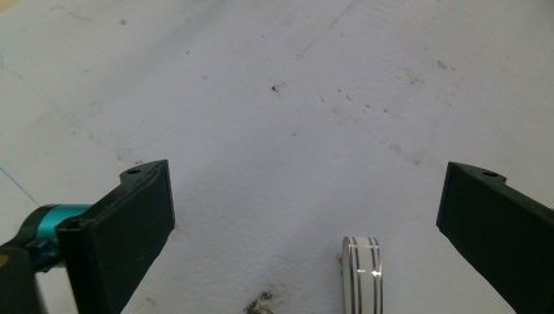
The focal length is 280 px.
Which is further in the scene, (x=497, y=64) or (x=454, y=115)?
(x=497, y=64)

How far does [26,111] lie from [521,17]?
435 millimetres

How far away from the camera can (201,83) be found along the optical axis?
22.6 centimetres

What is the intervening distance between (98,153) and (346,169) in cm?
17.5

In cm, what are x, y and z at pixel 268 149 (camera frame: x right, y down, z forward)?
(-0.6, -0.5, 20.3)

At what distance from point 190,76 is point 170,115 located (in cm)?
3.9

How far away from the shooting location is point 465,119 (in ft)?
0.714

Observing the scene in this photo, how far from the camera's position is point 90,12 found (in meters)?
0.258

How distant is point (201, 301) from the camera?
0.532 ft

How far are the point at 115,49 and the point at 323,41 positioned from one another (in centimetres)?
17.8

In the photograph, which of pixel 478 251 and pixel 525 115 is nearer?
pixel 478 251

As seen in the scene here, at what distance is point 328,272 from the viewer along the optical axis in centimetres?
17.0

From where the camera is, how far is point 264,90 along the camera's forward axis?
0.735 feet

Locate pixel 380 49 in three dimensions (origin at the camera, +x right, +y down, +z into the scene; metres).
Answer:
(0.090, -0.094, 0.246)

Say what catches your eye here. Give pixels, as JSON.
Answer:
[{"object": "striped white ring", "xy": [362, 275]}]

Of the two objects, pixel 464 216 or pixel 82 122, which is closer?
pixel 464 216

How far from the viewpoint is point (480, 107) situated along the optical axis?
0.223 m

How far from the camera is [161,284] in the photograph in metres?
0.165
